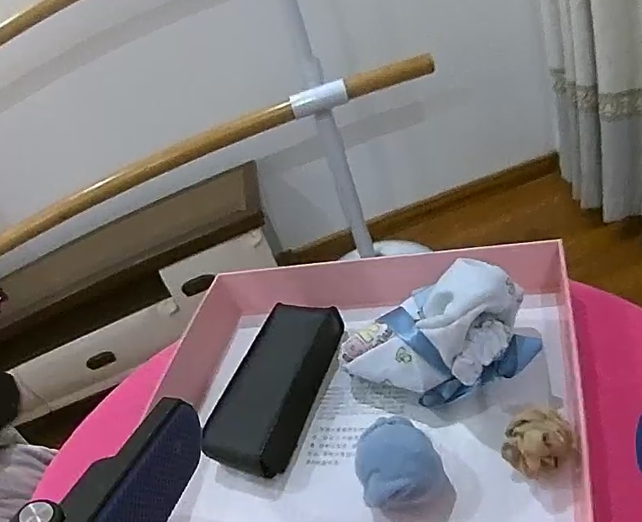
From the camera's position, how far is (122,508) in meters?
0.082

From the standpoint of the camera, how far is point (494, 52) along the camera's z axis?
5.105 ft

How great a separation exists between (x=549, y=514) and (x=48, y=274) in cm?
160.4

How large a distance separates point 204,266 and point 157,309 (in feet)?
0.631

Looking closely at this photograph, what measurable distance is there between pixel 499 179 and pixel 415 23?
0.664 m

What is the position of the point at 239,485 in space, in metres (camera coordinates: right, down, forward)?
(-0.061, 0.152, 0.332)

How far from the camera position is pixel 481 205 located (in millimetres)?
1755

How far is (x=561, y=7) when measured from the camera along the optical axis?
1.201 meters

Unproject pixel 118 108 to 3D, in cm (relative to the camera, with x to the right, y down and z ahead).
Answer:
(-61.8, -44.3, 142.8)

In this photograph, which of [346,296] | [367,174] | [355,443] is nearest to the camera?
[355,443]

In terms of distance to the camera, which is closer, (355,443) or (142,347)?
(355,443)

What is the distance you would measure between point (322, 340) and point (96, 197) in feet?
3.350

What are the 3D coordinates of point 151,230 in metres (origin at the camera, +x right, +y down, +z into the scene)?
(-0.489, -0.085, 1.436)

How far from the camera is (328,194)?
1.722m

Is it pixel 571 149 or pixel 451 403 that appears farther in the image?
pixel 571 149

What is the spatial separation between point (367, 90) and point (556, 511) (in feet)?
3.525

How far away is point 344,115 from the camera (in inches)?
62.90

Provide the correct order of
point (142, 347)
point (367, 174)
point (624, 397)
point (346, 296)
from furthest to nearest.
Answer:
point (367, 174), point (142, 347), point (346, 296), point (624, 397)

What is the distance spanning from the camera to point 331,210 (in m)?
1.757

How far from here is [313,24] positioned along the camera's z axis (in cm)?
141.5

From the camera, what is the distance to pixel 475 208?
1.748 metres

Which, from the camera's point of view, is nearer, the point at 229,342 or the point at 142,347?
the point at 229,342

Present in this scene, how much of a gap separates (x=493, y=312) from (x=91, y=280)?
4.272 ft
